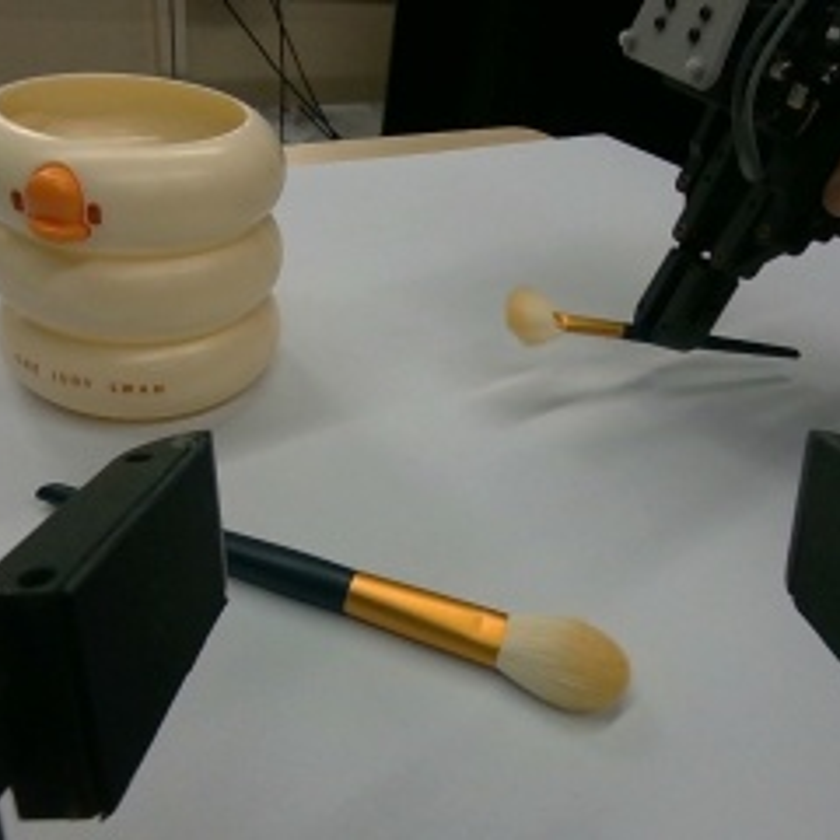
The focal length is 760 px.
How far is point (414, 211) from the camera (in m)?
0.482
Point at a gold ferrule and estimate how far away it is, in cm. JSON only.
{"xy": [435, 621], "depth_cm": 21.3}
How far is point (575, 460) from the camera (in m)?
0.299
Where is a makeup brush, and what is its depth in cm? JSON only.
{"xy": [558, 656], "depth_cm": 20.4}
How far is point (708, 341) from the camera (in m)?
0.360
